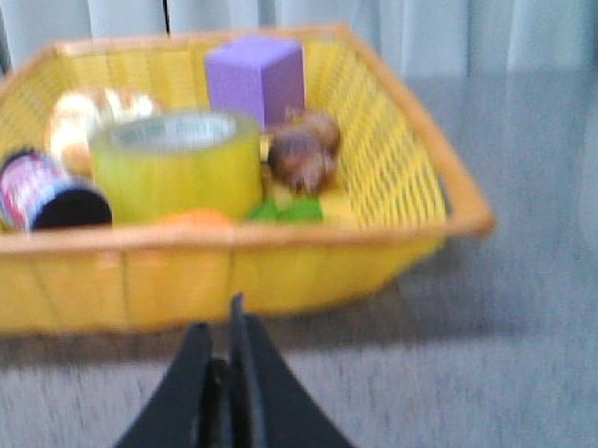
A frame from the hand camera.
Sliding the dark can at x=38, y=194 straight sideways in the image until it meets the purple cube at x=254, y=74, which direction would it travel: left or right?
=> Right.
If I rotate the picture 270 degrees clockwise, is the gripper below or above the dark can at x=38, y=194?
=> Above.
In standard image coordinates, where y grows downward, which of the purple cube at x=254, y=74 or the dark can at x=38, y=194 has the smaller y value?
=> The purple cube.
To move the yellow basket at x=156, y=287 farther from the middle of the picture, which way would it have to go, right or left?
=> Left.
